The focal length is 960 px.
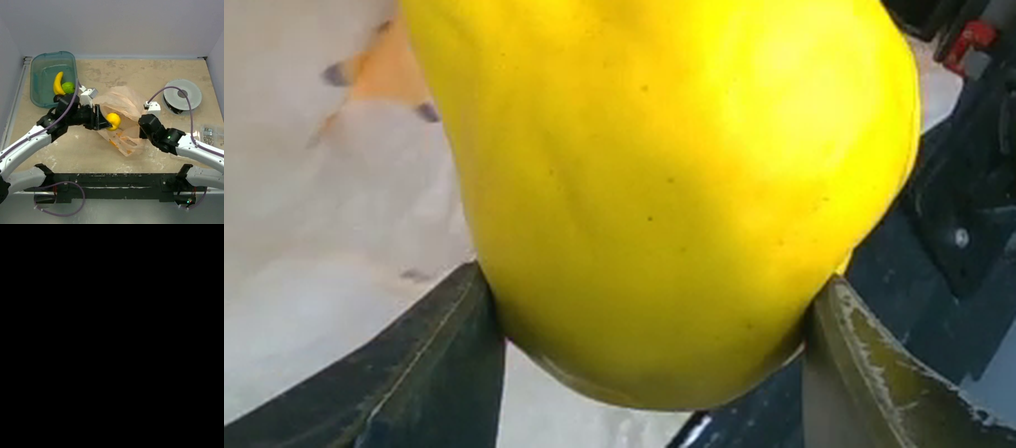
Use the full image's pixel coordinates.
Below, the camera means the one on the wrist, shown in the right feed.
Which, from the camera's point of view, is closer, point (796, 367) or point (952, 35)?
point (952, 35)

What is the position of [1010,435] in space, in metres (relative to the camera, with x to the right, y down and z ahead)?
(0.035, 0.019, 0.085)

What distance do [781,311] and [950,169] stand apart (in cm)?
38.5

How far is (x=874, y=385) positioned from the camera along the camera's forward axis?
9.7 cm

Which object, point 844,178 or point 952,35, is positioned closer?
point 844,178

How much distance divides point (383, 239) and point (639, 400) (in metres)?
0.20

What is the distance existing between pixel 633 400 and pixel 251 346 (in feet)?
0.63

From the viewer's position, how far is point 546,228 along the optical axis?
122 mm

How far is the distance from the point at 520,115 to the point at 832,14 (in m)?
0.04

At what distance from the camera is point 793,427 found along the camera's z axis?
422 millimetres

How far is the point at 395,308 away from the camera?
12.52 inches

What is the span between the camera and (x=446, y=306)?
0.410ft

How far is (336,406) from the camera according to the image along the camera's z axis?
9.4cm

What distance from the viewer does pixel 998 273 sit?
51.1 cm

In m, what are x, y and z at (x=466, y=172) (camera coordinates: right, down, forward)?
(-0.020, -0.007, 0.131)

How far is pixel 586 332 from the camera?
0.13 m

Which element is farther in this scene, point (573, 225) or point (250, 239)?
point (250, 239)
